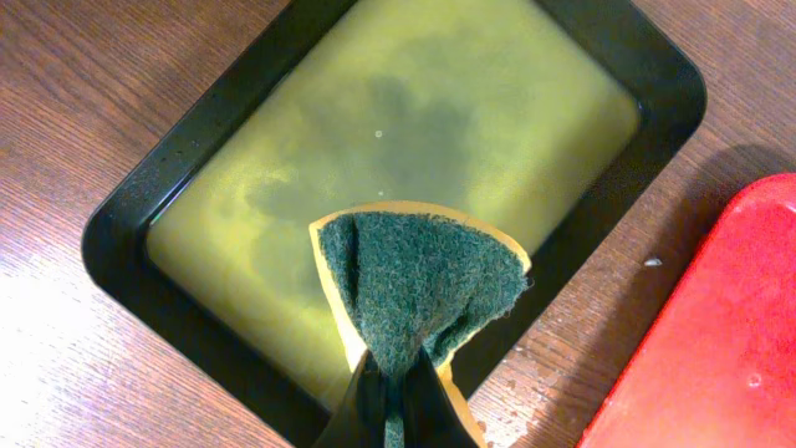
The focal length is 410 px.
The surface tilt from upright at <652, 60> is 2 degrees.
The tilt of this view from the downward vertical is 5 degrees.
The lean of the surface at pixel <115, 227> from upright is 2 degrees.
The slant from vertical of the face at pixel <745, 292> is 90 degrees.
